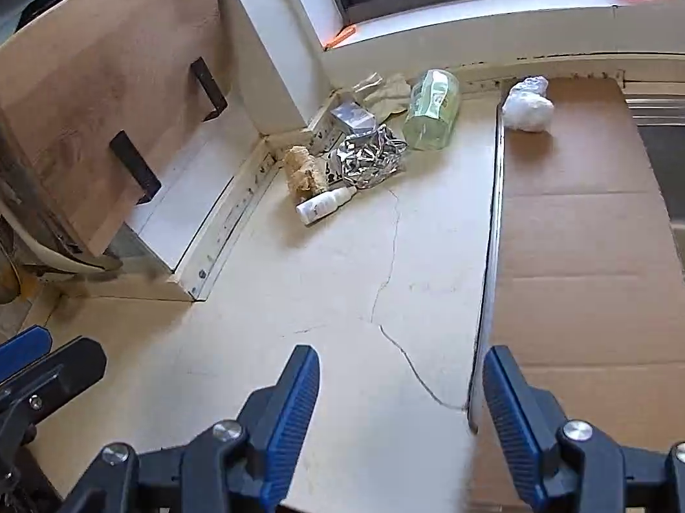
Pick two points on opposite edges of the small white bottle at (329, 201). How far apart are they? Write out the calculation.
True size ≈ 7.3 cm
Opposite edges: (300, 217), (355, 189)
Size in the image = √((355 − 300)² + (217 − 189)²) = 62 px
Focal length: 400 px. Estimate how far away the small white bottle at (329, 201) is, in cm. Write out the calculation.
Distance from the camera = focal length × true size / size in the image = 400 × 7.3 / 62 = 47.1 cm
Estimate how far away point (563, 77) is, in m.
0.488
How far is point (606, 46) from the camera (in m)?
0.442
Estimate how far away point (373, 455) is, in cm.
26.4
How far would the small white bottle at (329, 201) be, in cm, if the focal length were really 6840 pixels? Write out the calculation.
Distance from the camera = focal length × true size / size in the image = 6840 × 7.3 / 62 = 805.4 cm
